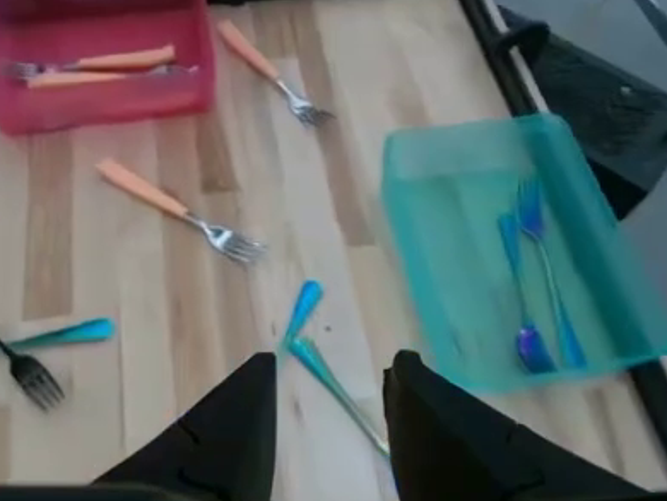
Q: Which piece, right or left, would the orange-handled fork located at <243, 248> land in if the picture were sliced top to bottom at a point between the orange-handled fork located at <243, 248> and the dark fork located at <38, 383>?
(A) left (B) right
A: (B) right
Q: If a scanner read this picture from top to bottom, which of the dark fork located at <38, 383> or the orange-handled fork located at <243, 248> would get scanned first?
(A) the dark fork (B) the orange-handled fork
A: (B) the orange-handled fork
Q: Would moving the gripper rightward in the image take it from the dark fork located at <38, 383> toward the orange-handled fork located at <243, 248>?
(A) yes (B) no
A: (A) yes
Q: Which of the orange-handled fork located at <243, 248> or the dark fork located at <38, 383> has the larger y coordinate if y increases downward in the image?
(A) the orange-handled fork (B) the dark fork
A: (B) the dark fork
